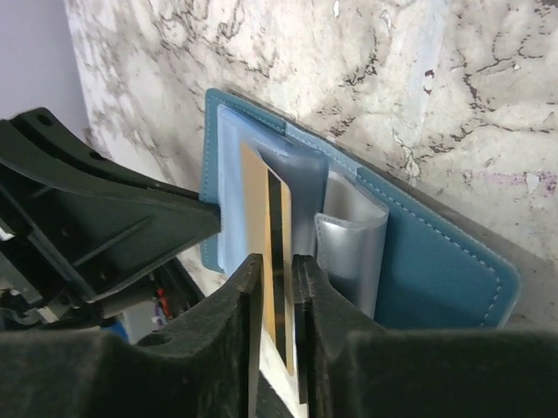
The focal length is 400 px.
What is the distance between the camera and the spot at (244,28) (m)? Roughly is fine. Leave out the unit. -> 0.17
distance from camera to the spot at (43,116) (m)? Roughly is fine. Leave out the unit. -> 0.22
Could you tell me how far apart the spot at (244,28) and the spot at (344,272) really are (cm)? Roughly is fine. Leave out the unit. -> 11
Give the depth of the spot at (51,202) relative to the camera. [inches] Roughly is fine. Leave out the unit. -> 8
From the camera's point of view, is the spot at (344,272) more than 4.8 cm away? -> Yes
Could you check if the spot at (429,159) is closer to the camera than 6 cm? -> No
